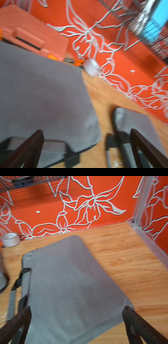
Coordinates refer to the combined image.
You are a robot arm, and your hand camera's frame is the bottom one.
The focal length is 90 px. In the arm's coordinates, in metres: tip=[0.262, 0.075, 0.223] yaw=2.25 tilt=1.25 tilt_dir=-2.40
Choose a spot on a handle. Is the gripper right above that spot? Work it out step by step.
Handle: pixel (12, 303)
Spot straight below the gripper: (93, 341)
Offset right in the picture ≈ -0.283 m
Offset up in the picture ≈ 0.101 m
Picture right, in the arm's axes = (cos(yaw), sin(yaw)) = (cos(2.25), sin(2.25)) = (-0.628, 0.778)
Picture up, in the arm's axes = (-sin(yaw), cos(yaw)) = (-0.778, -0.628)
Move = offset right × picture right + offset up × picture up = -0.283 × (-0.628, 0.778) + 0.101 × (-0.778, -0.628) = (0.099, -0.284) m
Target = tip + move = (0.262, 0.075) + (0.099, -0.284) = (0.361, -0.209) m
Length of the move = √(0.099² + (-0.284)²) = 0.301 m
Lined up (within 0.02 m)? 0.301 ≥ 0.02, so no
